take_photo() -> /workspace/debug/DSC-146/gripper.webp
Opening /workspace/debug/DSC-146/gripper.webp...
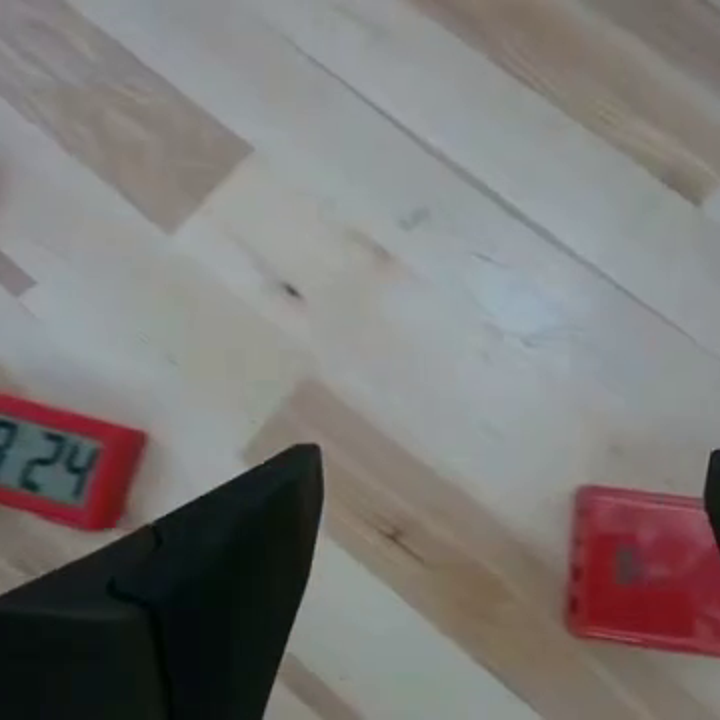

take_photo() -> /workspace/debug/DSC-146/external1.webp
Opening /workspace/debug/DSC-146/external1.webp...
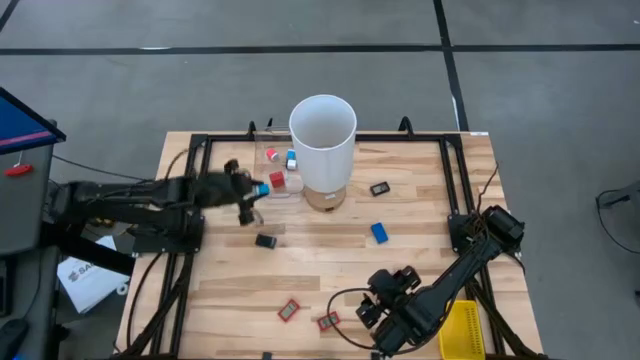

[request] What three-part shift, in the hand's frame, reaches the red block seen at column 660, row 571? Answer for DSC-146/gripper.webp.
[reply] 4.9cm right, 6.9cm down and 6.2cm forward, relative to the hand.
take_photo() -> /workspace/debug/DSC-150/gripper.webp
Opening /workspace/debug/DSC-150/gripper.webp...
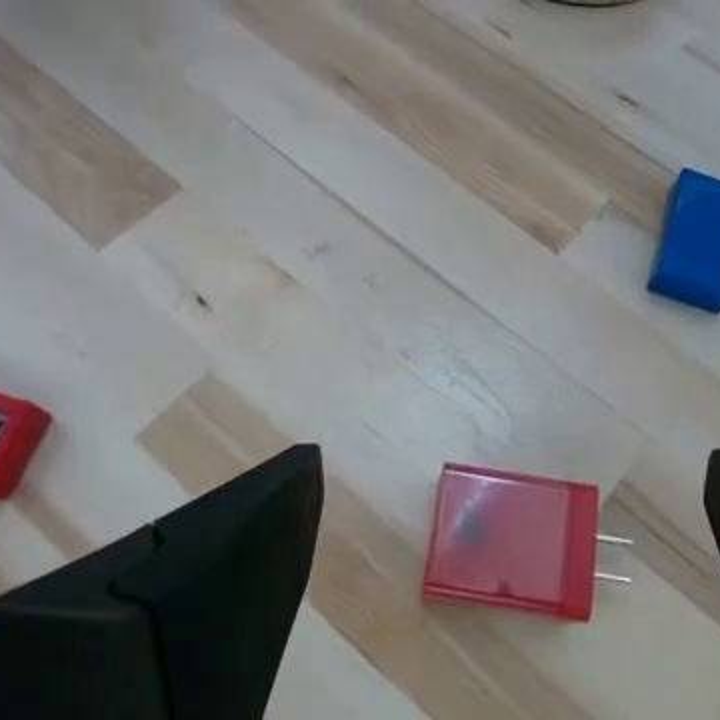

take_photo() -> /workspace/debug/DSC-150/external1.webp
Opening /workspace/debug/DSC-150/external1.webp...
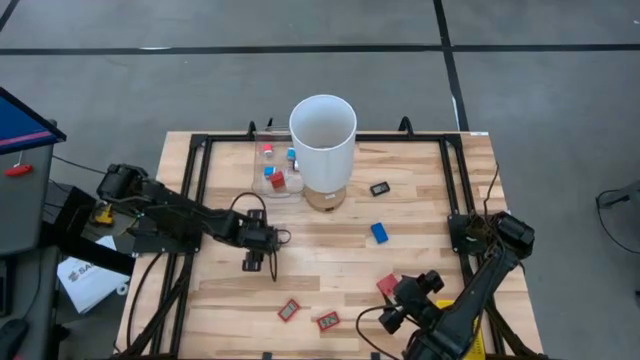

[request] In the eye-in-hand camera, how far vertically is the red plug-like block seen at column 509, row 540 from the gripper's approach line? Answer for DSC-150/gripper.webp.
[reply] A correction of 7.6cm down.
